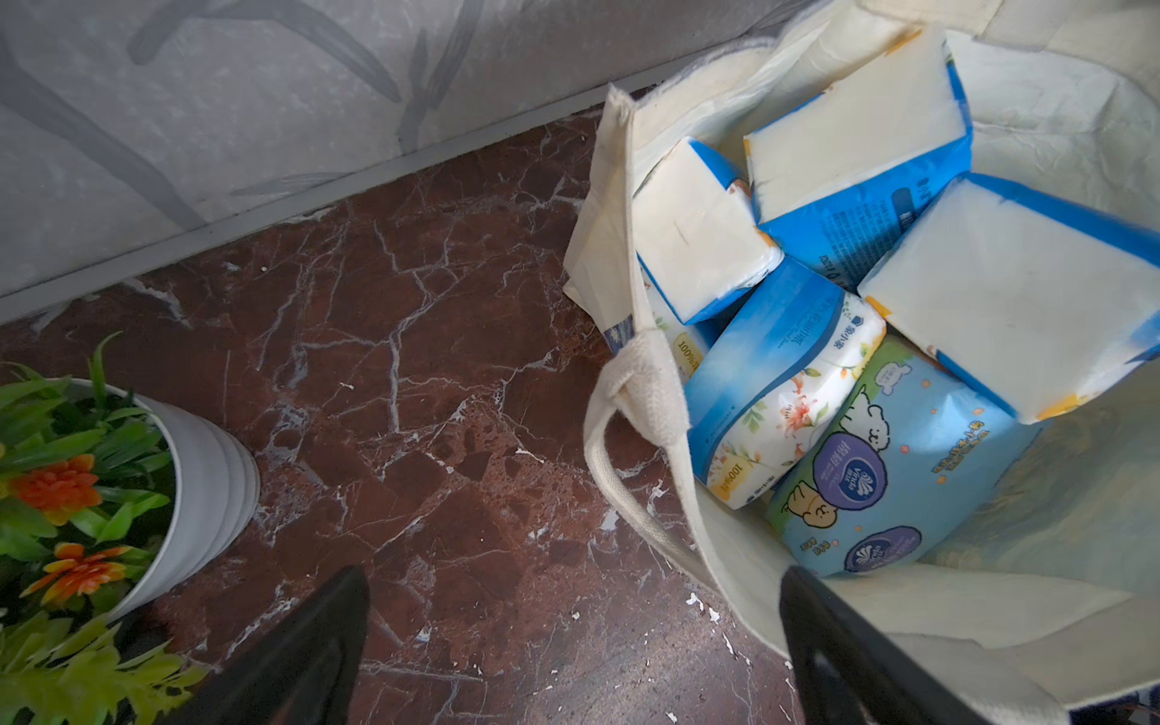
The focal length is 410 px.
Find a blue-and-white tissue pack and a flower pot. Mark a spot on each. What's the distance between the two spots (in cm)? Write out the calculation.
Blue-and-white tissue pack: at (852, 162), depth ≈ 20.0 cm
Flower pot: at (215, 499), depth ≈ 25.0 cm
Gap across the image ≈ 39.7 cm
Depth gap = 25.0 - 20.0 = 5.0 cm
Distance = √(gap across the image² + depth gap²) = √(39.7² + 5.0²) = 40.0 cm
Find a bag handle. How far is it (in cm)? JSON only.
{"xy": [638, 386], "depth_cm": 14.1}
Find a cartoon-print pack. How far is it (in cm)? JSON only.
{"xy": [916, 449], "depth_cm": 20.7}
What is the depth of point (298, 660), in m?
0.07
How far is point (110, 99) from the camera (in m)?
0.27
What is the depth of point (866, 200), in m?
0.20
